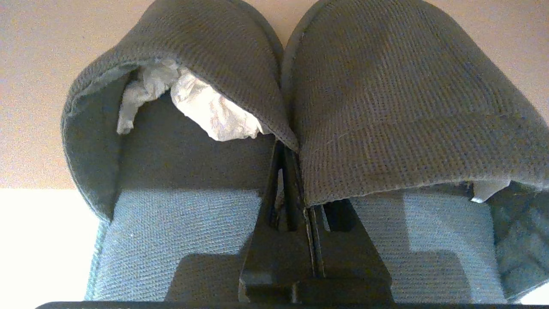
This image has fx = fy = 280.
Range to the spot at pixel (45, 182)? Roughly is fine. 15cm.
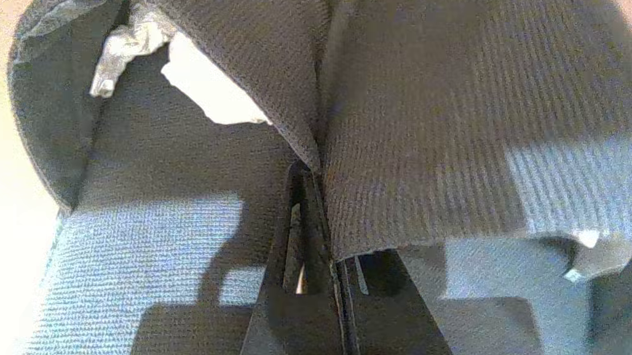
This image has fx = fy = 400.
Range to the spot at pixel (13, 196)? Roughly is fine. 15cm.
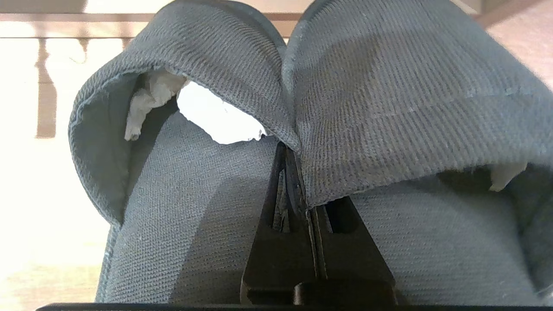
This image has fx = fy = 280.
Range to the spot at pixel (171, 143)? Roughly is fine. 14cm.
